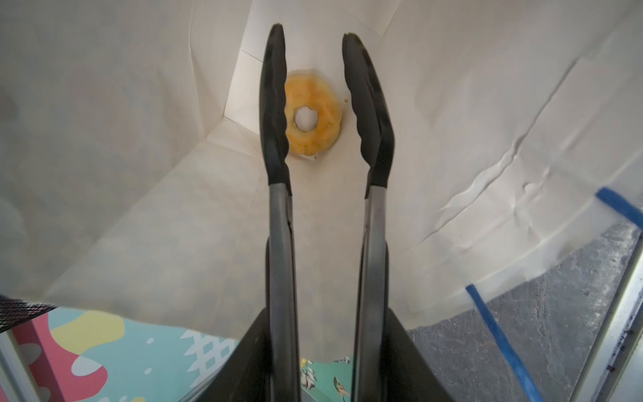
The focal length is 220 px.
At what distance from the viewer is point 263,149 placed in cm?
9.0

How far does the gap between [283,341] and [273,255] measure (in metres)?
0.024

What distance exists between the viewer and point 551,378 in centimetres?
24.7

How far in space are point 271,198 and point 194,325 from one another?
9.2cm

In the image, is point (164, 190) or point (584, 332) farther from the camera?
point (584, 332)

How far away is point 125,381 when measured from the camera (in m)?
0.569

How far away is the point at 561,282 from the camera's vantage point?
0.742ft

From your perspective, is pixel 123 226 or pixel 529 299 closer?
pixel 123 226

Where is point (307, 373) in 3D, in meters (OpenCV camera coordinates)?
(-0.046, 0.405, 0.543)

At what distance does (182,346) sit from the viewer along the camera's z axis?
667 millimetres

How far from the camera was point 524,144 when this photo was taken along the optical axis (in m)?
0.096

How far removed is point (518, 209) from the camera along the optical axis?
3.96 inches

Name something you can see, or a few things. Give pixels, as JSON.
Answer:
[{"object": "ring bagel", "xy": [313, 120]}]

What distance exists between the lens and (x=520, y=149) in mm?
98

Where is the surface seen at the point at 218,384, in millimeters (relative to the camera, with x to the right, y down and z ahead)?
(-25, 41, 51)

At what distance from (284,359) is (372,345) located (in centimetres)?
2.7

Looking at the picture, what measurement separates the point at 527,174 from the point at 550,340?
26.2 cm

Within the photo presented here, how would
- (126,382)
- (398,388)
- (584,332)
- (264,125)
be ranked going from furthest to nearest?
(126,382) > (584,332) > (264,125) > (398,388)
